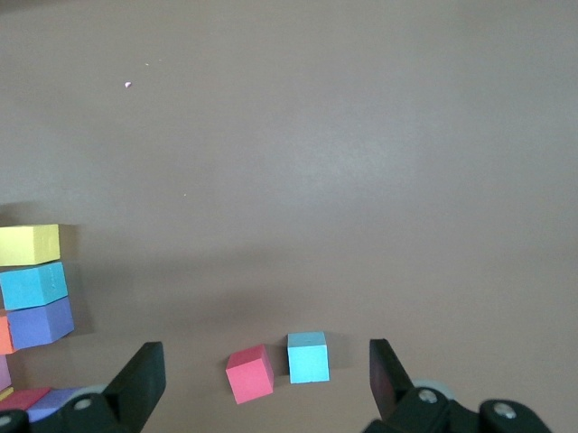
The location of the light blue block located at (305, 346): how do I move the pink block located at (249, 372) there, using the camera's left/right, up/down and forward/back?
8.7 cm to the right; 3.9 cm up; 0.3 cm forward.

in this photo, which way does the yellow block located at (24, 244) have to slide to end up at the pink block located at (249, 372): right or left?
Right.

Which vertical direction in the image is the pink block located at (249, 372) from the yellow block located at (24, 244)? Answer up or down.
Down.

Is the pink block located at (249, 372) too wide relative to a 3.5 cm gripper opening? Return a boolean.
True

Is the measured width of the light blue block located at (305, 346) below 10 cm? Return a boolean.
True

